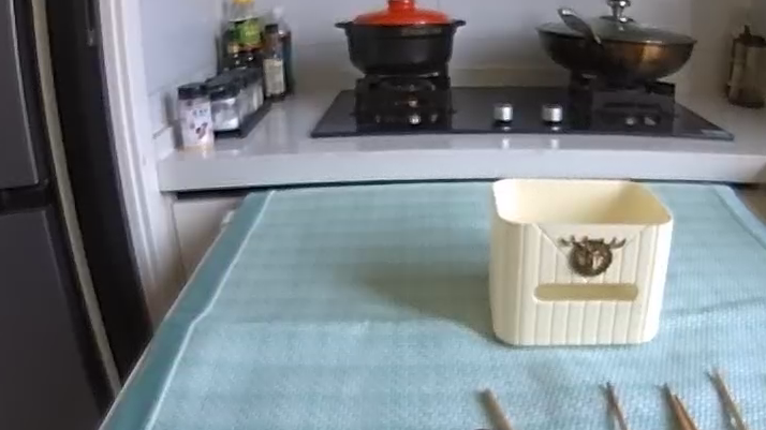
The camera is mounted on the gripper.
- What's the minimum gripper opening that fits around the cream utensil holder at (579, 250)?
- Something like 164 millimeters.
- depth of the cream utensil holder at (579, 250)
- Close to 585 millimeters.
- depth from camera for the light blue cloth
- Looks like 635 millimeters.
